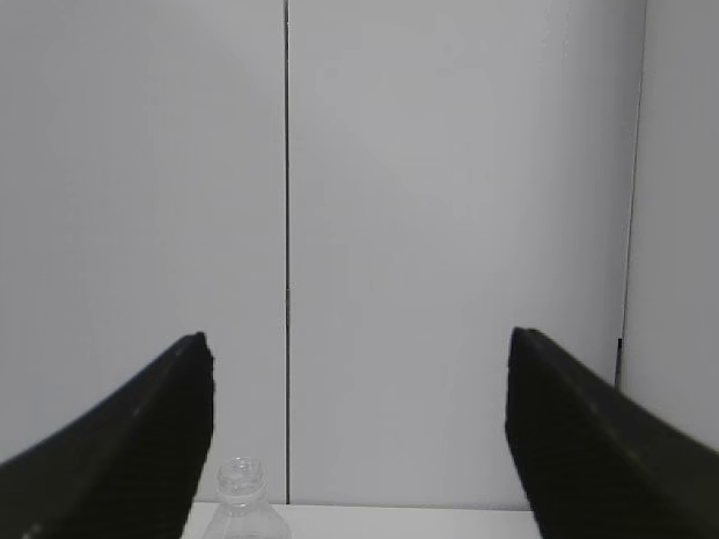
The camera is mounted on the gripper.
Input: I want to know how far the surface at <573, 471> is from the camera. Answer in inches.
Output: 4 in
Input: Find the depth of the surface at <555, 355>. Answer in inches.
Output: 4 in
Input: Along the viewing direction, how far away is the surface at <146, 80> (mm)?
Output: 598 mm
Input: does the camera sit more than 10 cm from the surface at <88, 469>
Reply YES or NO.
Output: NO
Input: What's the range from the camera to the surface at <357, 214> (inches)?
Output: 25 in
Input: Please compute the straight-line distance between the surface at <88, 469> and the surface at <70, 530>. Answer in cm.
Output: 1 cm
